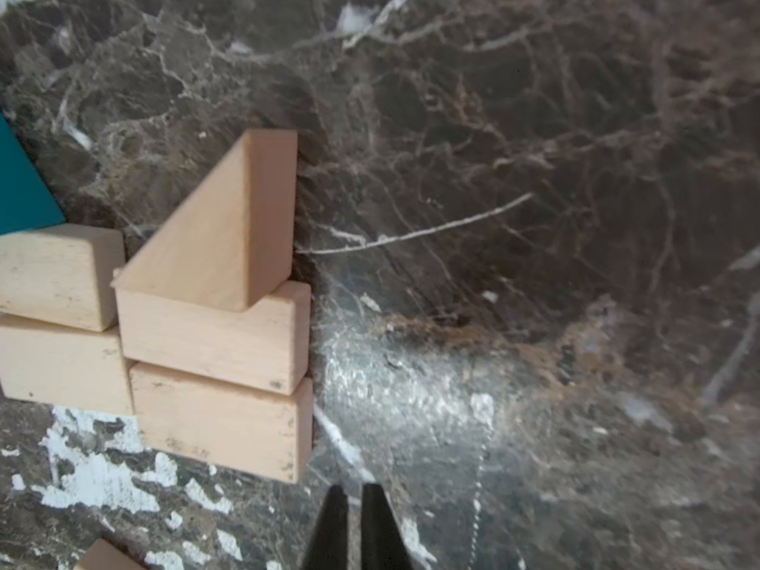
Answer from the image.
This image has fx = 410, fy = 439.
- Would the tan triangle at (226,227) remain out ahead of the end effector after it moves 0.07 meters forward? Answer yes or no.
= no
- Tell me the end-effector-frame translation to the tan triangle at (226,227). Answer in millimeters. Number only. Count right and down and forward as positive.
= [-30, -55, 27]
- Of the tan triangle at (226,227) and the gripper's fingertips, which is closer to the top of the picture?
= the tan triangle at (226,227)
